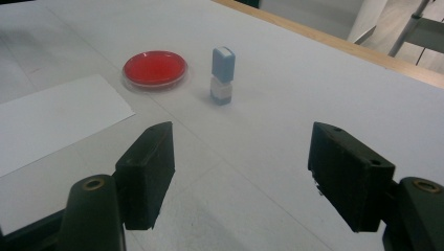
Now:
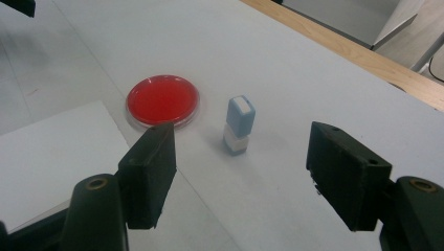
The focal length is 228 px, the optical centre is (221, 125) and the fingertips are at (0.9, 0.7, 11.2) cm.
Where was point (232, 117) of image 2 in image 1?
[217, 66]
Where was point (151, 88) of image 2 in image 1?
[145, 59]
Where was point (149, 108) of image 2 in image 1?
[144, 73]
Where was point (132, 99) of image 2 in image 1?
[128, 68]
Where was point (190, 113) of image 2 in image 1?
[179, 76]
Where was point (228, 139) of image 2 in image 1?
[214, 89]
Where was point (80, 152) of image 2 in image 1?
[83, 110]
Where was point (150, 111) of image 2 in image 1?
[145, 76]
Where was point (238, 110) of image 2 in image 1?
[221, 55]
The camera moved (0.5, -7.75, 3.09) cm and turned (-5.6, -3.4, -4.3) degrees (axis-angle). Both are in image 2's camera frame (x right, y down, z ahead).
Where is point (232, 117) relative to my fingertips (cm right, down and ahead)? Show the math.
Match in image 1: (217, 66)
Lens distortion: small
With the camera's turn undone = (217, 66) rotated by (5.6, 3.4, 4.3) degrees = (236, 42)
Shift in y = 42 − 117 = -75 px
Pixels from centre = 42 − 125 = -83 px
Depth = (focal length × move down − pixels from centre × move ahead) / shift = (228 × (-7.75) − (-83) × 3.09) / (-75) = (-1767 − (-256.47)) / (-75) = -1510.53 / (-75) = 20.1 cm
Right of the camera = (x − centre x) × depth / focal length = (232 − 221) × 20.1 / 228 = 1.0 cm
Down from the camera = (y − centre y) × depth / focal length = (117 − 125) × 20.1 / 228 = -0.7 cm
From the fingertips = (right, down, depth) − fingertips = (1.0, -0.7, 20.1) − (0.9, 0.7, 11.2) = (0.1, -1.4, 8.9) cm
Would closing now pinch that exact spot? no
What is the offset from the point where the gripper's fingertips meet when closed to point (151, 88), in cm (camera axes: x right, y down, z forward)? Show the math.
Match in image 1: (145, 59)
Lens distortion: small
With the camera's turn undone = (145, 59) rotated by (5.6, 3.4, 4.3) degrees = (163, 30)
Shift in y = 30 − 88 = -58 px
Pixels from centre = 30 − 125 = -95 px
Depth = (focal length × move down − pixels from centre × move ahead) / shift = (228 × (-7.75) − (-95) × 3.09) / (-58) = (-1767 − (-293.55)) / (-58) = -1473.45 / (-58) = 25.4 cm
Right of the camera = (x − centre x) × depth / focal length = (151 − 221) × 25.4 / 228 = -7.8 cm
Down from the camera = (y − centre y) × depth / focal length = (88 − 125) × 25.4 / 228 = -4.1 cm
From the fingertips = (right, down, depth) − fingertips = (-7.8, -4.1, 25.4) − (0.9, 0.7, 11.2) = (-8.7, -4.8, 14.2) cm
Would closing now pinch that exact spot? no
